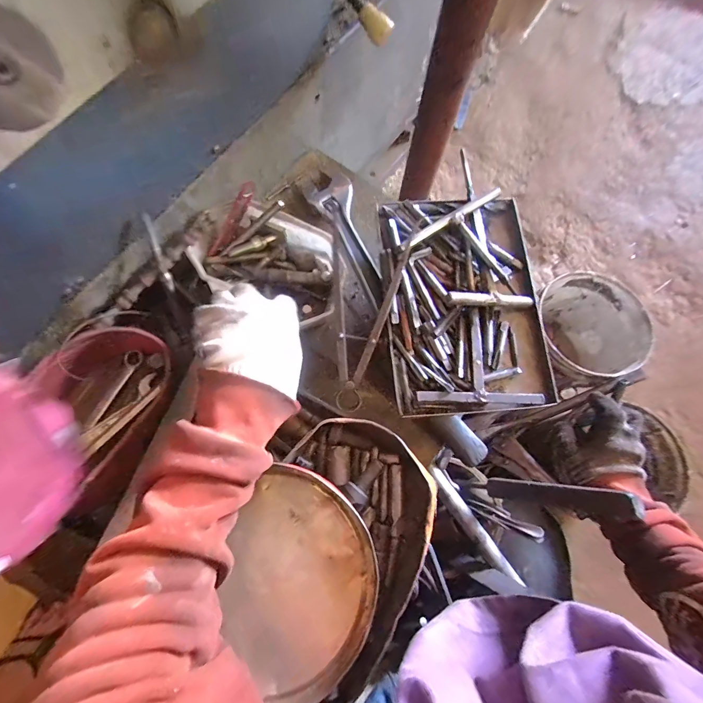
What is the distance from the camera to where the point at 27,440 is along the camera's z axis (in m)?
0.289

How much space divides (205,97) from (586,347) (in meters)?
0.764

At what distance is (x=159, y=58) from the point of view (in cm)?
27.9

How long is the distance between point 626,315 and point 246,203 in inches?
25.74

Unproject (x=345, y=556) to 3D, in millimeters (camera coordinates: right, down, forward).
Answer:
(-5, 180, 303)

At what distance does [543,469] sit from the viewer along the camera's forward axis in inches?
21.93

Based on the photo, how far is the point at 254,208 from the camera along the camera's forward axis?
420mm

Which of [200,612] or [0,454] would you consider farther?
[0,454]

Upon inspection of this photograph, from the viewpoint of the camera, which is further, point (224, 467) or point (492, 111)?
point (492, 111)

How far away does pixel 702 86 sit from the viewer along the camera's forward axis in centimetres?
84.5

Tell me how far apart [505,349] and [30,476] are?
1.468 feet

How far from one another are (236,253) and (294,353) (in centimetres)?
17.7

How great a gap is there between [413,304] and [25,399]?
0.370m

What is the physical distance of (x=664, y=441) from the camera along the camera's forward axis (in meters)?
0.565

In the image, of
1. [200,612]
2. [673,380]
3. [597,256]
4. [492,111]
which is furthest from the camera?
[492,111]

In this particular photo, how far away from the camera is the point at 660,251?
0.787 m

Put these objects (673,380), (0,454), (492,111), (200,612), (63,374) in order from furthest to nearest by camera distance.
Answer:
(492,111) > (673,380) > (63,374) > (0,454) > (200,612)

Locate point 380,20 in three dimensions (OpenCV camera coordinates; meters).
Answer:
(0.033, -0.366, 0.388)

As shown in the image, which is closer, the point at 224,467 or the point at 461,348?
the point at 224,467

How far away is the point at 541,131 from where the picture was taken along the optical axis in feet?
2.865

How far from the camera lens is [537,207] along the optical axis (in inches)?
32.63

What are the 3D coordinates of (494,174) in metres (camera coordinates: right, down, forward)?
(0.343, -0.425, 0.840)

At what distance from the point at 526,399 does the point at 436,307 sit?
0.131 meters
